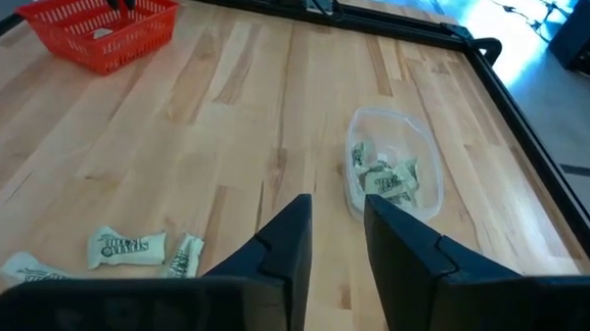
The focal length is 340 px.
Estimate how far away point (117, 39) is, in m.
0.401
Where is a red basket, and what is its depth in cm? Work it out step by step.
Pixel: (64, 17)
Endpoints: (46, 45), (177, 5)
Size in the image = √((177 − 46)² + (45 − 5)²) = 137 px
Actual size ≈ 16.7 cm
Distance from the camera = focal length × actual size / size in the image = 340 × 16.7 / 137 = 41.4 cm
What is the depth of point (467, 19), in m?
3.270
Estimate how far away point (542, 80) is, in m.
2.680
